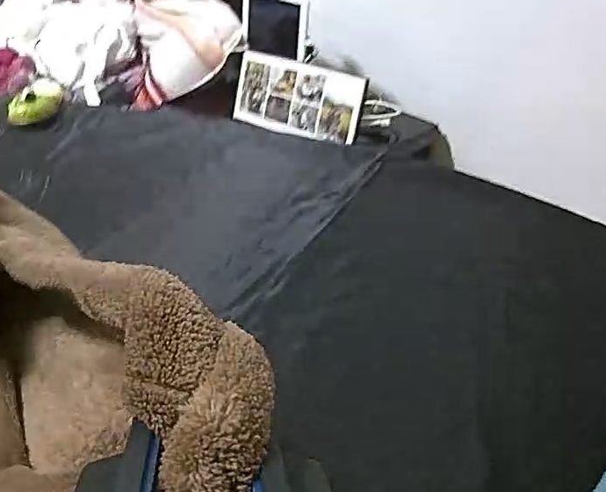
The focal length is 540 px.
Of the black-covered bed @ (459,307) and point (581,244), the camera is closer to the black-covered bed @ (459,307).
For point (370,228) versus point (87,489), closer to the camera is point (87,489).
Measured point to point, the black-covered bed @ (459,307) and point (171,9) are 123.5 centimeters apart.
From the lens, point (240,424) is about 9.9 centimeters away.
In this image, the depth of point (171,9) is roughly 132.9 centimeters.
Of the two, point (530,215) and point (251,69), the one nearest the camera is point (530,215).
